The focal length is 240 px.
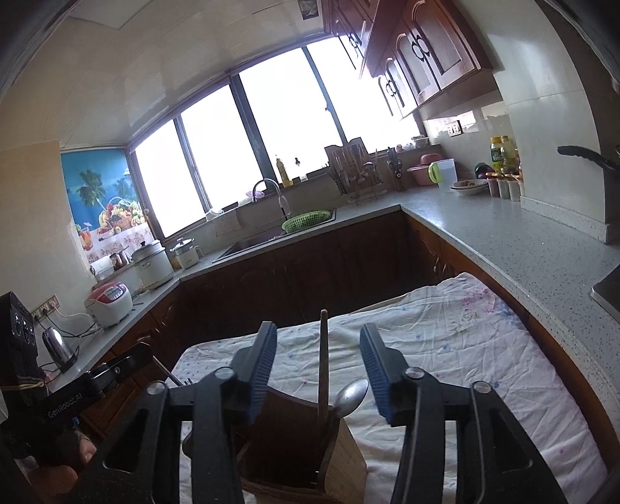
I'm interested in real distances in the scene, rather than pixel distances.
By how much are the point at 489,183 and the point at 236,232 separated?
1.700 m

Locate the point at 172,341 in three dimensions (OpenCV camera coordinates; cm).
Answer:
(-83.3, 44.5, 116.4)

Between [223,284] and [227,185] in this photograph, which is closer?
[223,284]

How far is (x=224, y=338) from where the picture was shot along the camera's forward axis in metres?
1.527

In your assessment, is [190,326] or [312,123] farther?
[312,123]

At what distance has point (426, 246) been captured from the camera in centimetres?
89.0

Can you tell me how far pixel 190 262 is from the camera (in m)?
1.584

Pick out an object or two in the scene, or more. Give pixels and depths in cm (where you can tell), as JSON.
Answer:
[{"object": "steel spoon bowl", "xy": [352, 392], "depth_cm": 14.4}, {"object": "slim wooden stick", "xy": [322, 360]}]

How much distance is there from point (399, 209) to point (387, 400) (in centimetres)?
116.2

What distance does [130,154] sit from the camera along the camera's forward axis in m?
1.716

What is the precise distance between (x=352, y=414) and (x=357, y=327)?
0.631 ft

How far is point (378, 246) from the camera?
3.926 feet

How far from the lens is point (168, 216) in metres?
2.010

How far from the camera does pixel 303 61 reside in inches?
55.92

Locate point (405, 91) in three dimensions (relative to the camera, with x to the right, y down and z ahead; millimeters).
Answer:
(505, -976, 1001)

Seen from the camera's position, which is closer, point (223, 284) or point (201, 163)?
point (223, 284)

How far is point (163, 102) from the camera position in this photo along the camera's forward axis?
1452 millimetres

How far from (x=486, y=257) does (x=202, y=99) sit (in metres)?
2.315
